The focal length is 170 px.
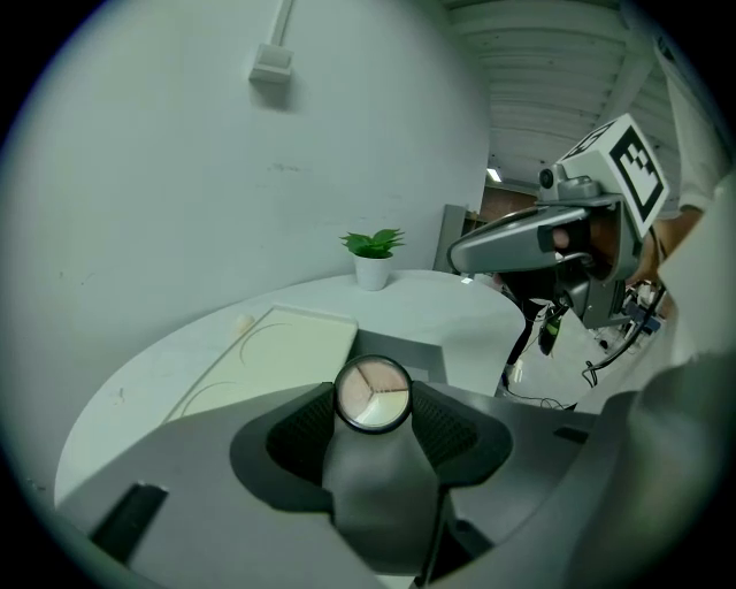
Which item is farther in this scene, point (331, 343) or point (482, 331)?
point (482, 331)

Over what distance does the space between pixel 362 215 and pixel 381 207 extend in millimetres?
95

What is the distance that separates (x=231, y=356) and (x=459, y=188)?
1.384m

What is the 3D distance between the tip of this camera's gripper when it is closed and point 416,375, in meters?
0.169

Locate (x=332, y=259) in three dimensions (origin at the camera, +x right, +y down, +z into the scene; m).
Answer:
(-0.125, -0.124, 0.568)

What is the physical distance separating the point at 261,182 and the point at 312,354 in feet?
1.333

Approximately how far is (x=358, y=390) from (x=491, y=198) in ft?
15.806

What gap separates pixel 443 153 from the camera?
0.739 metres

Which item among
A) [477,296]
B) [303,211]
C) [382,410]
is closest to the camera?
[382,410]

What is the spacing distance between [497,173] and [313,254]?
4646 millimetres

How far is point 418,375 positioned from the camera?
250 millimetres

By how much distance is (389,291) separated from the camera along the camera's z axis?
503mm

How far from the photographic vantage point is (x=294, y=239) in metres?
0.449

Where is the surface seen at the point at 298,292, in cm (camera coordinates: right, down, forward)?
(-20.1, -1.0, 46.5)

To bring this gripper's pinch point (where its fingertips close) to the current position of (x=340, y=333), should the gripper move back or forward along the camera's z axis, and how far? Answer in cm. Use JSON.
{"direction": "forward", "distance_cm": 11.6}

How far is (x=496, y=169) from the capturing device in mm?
2784

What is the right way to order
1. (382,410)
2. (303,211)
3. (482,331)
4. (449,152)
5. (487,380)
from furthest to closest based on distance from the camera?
(449,152), (303,211), (482,331), (487,380), (382,410)

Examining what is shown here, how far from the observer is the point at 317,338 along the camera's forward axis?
0.214m

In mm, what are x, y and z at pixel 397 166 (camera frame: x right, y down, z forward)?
(105, -510, 584)

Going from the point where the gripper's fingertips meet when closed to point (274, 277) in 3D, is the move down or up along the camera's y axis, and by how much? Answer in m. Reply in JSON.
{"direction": "up", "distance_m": 0.105}

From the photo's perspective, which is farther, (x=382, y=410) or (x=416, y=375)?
(x=416, y=375)

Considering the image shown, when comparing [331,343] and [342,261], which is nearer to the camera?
[331,343]

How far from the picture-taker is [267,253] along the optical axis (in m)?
0.409

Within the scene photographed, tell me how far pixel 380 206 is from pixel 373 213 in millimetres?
43

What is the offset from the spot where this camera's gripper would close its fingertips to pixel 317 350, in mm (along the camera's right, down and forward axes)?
(-71, 11, 88)

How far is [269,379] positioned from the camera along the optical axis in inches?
6.16

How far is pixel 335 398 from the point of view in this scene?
93 millimetres
